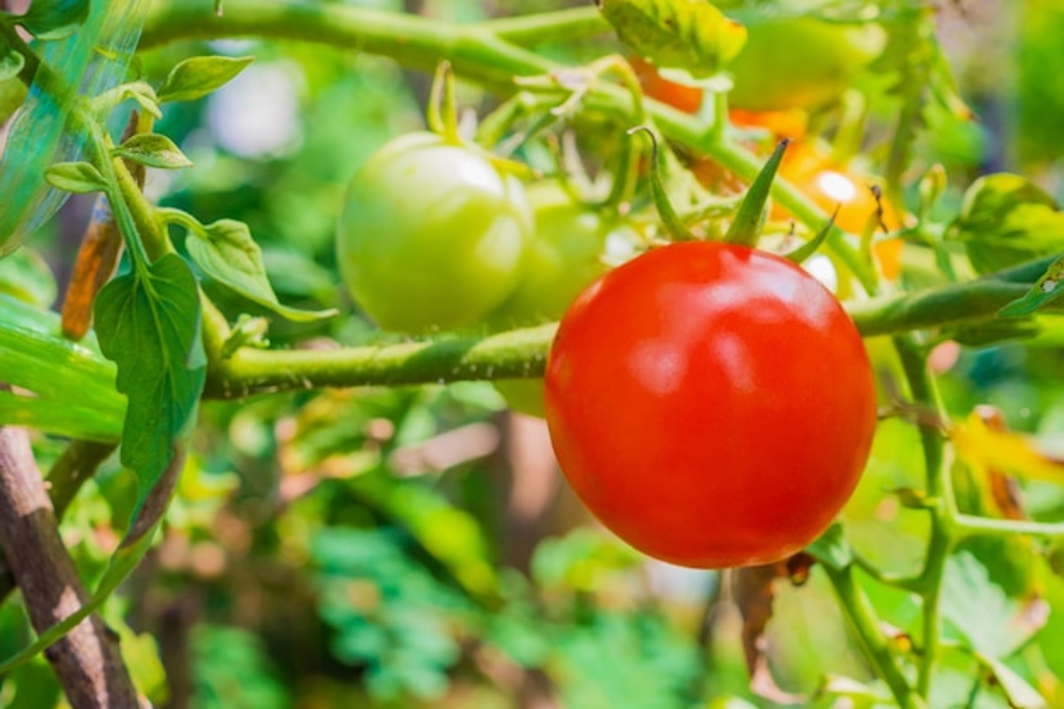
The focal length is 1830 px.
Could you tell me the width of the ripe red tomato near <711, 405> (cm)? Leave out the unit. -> 5.8
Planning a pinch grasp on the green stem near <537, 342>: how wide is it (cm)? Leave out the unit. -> 0.8
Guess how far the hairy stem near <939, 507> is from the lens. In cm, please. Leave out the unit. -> 37.4
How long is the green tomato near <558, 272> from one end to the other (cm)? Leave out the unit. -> 4.7
